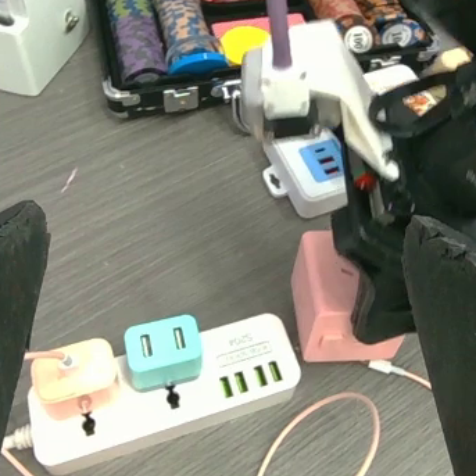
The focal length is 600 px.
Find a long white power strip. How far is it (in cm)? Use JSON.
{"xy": [251, 372], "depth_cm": 36.2}
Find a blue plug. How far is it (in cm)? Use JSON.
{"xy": [161, 344], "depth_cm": 32.3}
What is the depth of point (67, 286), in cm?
41.9
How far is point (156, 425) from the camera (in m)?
0.34
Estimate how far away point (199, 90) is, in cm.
49.2
